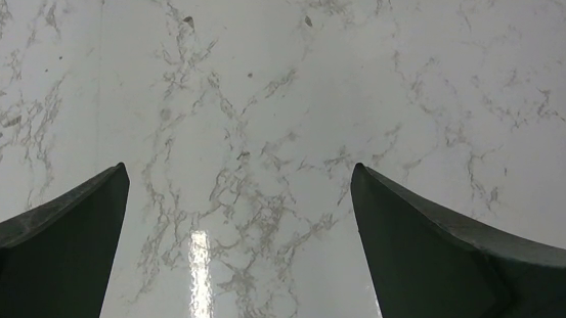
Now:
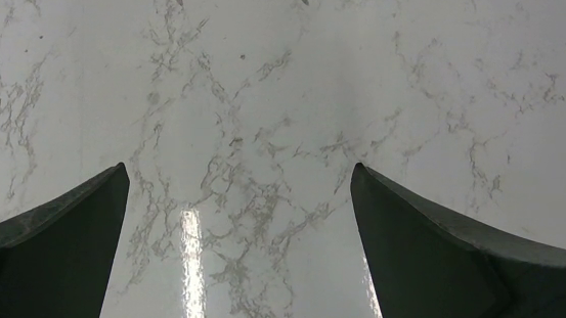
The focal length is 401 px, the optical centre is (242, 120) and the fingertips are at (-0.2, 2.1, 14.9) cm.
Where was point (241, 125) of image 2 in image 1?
[248, 140]
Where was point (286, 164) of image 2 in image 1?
[291, 176]
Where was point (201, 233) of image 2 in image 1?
[209, 243]
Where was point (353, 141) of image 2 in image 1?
[355, 155]
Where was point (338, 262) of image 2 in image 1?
[341, 272]
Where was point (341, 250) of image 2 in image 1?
[344, 260]
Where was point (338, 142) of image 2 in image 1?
[340, 156]
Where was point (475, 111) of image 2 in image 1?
[472, 126]
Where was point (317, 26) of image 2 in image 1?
[321, 46]
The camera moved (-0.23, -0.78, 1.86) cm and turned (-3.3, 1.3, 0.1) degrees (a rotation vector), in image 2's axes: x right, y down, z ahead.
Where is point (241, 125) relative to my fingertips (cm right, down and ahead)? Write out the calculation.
In image 1: (248, 140)
Lens distortion: small
Without the rotation = (248, 140) rotated by (3.3, -1.3, -0.1) degrees = (239, 117)
Shift in y = 117 - 125 = -8 px, too small to triangulate
Depth by eye: about 36.9 cm
Right of the camera = (x - centre x) * depth / focal length = (241 - 242) * 36.9 / 401 = -0.1 cm
Down from the camera = (y - centre y) * depth / focal length = (125 - 120) * 36.9 / 401 = 0.5 cm
Offset = (right, down, depth) - fingertips = (-0.1, 0.5, 36.9) - (-0.2, 2.1, 14.9) = (0.1, -1.6, 22.0) cm
Is that point where the fingertips would close? no
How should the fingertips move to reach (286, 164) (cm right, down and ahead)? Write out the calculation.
In image 1: (291, 176)
Lens distortion: small, but the parallax is too slight for a reliable depth
Depth by eye: about 35.3 cm
Right of the camera = (x - centre x) * depth / focal length = (286 - 242) * 35.3 / 401 = 3.9 cm
Down from the camera = (y - centre y) * depth / focal length = (164 - 120) * 35.3 / 401 = 3.9 cm
Offset = (right, down, depth) - fingertips = (3.9, 3.9, 35.3) - (-0.2, 2.1, 14.9) = (4.1, 1.8, 20.4) cm
Is that point where the fingertips would close? no
